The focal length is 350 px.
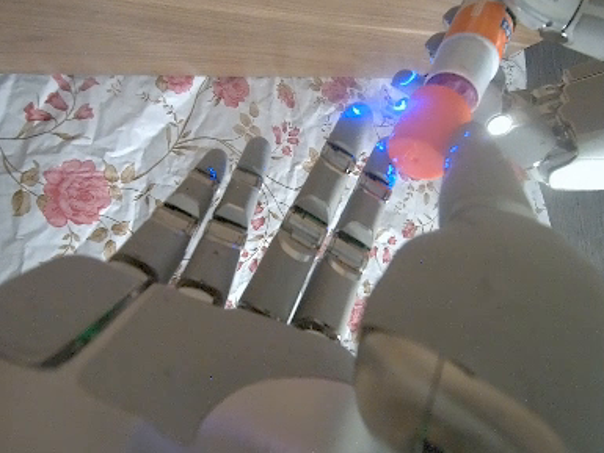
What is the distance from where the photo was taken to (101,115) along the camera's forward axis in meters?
0.466

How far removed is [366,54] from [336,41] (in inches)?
3.48

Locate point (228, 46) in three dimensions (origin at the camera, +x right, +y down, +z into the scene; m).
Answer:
(-0.098, -0.220, 0.462)

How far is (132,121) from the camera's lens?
0.485 meters

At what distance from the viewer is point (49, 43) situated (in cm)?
37.2

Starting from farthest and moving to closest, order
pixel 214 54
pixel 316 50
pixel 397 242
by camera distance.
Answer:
pixel 397 242, pixel 316 50, pixel 214 54

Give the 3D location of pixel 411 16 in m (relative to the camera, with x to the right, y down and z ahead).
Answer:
(0.153, -0.272, 0.497)

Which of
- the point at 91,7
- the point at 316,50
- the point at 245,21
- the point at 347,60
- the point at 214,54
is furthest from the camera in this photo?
the point at 347,60

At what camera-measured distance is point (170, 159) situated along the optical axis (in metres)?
0.511

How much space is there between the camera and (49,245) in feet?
1.403

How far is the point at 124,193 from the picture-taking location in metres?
0.481

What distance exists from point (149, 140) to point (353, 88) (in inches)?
15.53

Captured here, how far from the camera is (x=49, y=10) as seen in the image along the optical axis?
322 millimetres

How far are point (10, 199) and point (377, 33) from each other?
1.742 feet

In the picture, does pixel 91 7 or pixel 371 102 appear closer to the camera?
pixel 91 7

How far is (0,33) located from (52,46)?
0.152 ft

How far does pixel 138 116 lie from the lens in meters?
0.489

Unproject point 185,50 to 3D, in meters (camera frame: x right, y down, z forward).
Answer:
(-0.150, -0.209, 0.450)

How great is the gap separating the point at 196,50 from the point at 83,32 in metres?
0.131

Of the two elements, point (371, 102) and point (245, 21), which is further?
point (371, 102)

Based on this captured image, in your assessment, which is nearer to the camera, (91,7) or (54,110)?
(91,7)

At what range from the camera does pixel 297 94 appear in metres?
0.621

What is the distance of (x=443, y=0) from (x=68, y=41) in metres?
0.461
